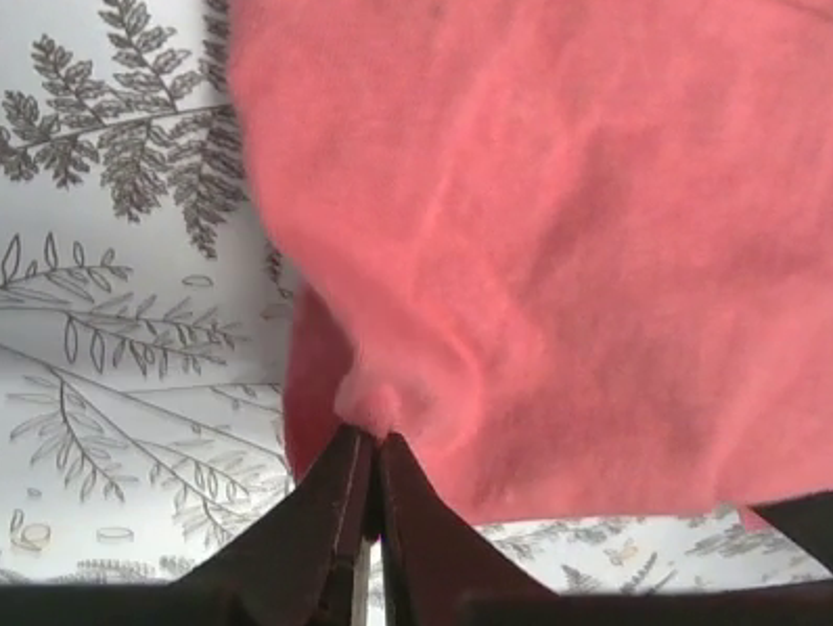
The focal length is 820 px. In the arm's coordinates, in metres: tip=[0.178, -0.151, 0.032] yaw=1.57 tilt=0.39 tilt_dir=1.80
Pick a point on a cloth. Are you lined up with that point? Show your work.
Cloth: pixel (656, 143)
Where the gripper would land: (328, 365)
Offset right in the image: about 0.059 m
Offset up in the image: about 0.042 m
Image right, in the arm's axes = (cos(yaw), sin(yaw)) = (cos(1.57), sin(1.57)) = (0.001, 1.000)
Image up, in the arm's axes = (-sin(yaw), cos(yaw)) = (-1.000, 0.001)
Move = offset right * image right + offset up * image up = 0.059 * (0.001, 1.000) + 0.042 * (-1.000, 0.001) = (-0.042, 0.059) m
Target = tip + move = (0.178, -0.151) + (-0.042, 0.059) = (0.136, -0.092) m
Length of the move = sqrt((-0.042)^2 + 0.059^2) = 0.072 m
Lined up (within 0.02 m)? 0.072 >= 0.02, so no
